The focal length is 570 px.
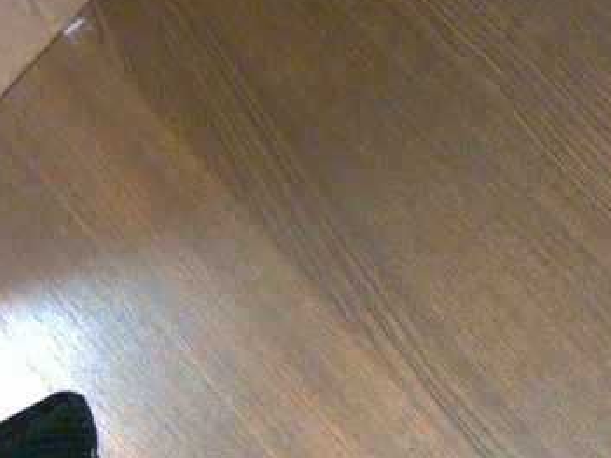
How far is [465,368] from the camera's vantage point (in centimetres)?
35.6

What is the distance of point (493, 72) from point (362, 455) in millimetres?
266

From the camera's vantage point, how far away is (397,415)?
1.206 ft

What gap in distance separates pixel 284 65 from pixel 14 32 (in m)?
0.190

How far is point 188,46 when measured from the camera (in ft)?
1.356

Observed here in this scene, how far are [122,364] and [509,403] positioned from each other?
0.269 meters

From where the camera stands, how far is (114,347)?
16.75 inches

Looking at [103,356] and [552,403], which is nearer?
[552,403]

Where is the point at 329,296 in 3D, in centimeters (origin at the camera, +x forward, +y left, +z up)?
(38.1, -1.7, -4.5)

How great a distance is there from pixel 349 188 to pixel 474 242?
0.090 metres

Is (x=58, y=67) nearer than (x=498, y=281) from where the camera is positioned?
No

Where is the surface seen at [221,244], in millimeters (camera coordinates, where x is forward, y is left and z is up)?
(404, 56, -11)

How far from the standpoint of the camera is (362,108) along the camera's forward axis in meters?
0.377

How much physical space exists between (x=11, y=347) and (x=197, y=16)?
11.02 inches

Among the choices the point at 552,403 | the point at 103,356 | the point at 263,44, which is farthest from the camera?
the point at 103,356

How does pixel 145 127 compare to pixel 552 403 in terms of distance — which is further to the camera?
pixel 145 127

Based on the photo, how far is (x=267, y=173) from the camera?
1.296 feet

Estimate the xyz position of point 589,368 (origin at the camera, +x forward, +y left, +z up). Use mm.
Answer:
(334, -177, -87)

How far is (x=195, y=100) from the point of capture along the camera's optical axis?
0.411 metres

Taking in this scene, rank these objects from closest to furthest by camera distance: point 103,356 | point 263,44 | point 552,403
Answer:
point 552,403 < point 263,44 < point 103,356

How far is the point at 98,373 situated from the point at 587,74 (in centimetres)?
39.4

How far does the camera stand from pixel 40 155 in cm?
44.5

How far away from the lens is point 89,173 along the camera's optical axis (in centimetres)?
43.3
